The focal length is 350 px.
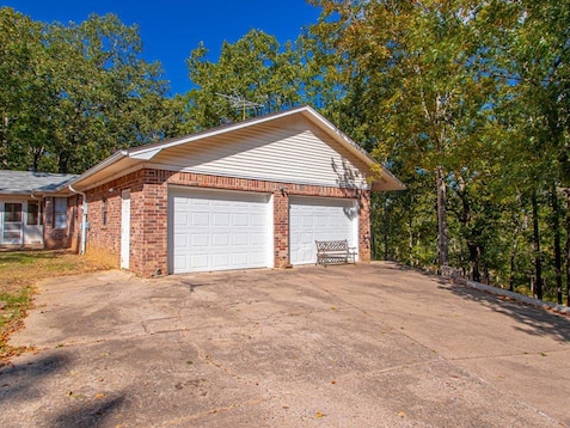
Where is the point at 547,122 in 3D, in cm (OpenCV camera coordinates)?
(478, -166, 643)

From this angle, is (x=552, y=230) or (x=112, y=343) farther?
(x=552, y=230)

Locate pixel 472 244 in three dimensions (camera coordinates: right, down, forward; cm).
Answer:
(740, 121, 1383)

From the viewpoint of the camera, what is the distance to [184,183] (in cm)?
893

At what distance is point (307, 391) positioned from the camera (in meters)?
3.30

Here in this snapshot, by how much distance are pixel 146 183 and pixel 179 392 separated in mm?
6111

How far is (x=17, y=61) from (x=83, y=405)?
2503 centimetres

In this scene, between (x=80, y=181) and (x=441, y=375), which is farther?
(x=80, y=181)

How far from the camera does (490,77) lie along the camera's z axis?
7992 mm

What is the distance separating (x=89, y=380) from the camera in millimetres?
3363

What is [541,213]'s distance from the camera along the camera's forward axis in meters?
12.2

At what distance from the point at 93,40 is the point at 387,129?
28.1 meters

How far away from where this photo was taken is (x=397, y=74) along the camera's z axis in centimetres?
1123

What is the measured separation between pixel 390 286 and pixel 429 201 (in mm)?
10412

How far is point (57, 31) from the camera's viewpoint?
27137 mm

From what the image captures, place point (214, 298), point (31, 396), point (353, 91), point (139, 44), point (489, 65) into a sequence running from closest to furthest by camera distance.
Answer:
point (31, 396)
point (214, 298)
point (489, 65)
point (353, 91)
point (139, 44)

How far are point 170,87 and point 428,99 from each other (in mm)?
26311

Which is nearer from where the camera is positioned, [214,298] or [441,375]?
[441,375]

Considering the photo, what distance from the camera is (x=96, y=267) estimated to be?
410 inches

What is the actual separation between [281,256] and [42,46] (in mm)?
24692

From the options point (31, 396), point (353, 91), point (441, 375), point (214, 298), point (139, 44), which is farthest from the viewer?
point (139, 44)

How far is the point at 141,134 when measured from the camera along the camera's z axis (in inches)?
1076

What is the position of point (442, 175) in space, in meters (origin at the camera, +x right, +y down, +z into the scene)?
(5.04, -1.23, 11.27)
